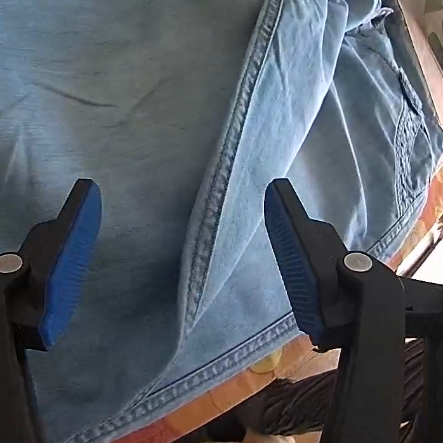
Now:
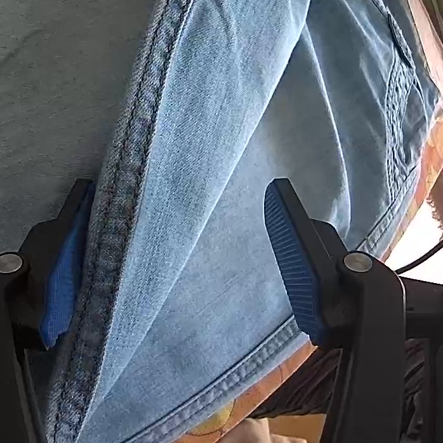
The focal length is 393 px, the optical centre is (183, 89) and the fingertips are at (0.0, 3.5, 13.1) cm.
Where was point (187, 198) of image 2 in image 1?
[259, 184]
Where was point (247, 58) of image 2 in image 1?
[294, 100]
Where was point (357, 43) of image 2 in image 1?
[373, 95]
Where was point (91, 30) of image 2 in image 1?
[198, 80]
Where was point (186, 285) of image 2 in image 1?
[256, 254]
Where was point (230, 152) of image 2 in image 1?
[284, 160]
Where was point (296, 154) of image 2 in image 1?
[327, 171]
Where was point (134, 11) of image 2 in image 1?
[227, 70]
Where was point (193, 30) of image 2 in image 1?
[264, 80]
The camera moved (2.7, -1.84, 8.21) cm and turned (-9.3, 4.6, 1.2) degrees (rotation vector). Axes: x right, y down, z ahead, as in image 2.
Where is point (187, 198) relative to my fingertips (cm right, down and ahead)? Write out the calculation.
Match in image 1: (259, 184)
Lens distortion: small
Without the rotation = (259, 184) rotated by (9.3, -4.6, -1.2) degrees = (226, 117)
Disparity in y = 117 - 198 = -81 px
Pixels from centre = 117 - 89 = 28 px
Depth = (focal length · move down - pixels from centre · move ahead) / disparity = (393 · (-1.84) - 28 · 8.21) / (-81) = (-723.12 - 229.88) / (-81) = -953 / (-81) = 11.8 cm
Right of the camera = (x - centre x) · depth / focal length = (187 - 183) · 11.8 / 393 = 0.1 cm
Down from the camera = (y - centre y) · depth / focal length = (198 - 89) · 11.8 / 393 = 3.3 cm
Offset = (right, down, depth) - fingertips = (0.1, 3.3, 11.8) - (0.0, 3.5, 13.1) = (0.1, -0.2, -1.3) cm
Is that point where the fingertips would close? yes
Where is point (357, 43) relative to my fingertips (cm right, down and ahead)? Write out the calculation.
Match in image 1: (373, 95)
Lens distortion: too large to triangulate
Depth ≈ 20.4 cm
Right of the camera ≈ 9.7 cm
Down from the camera ≈ -2.6 cm
Offset = (right, down, depth) - fingertips = (9.7, -2.6, 20.4) - (0.0, 3.5, 13.1) = (9.7, -6.1, 7.3) cm
Is that point where the fingertips would close? no
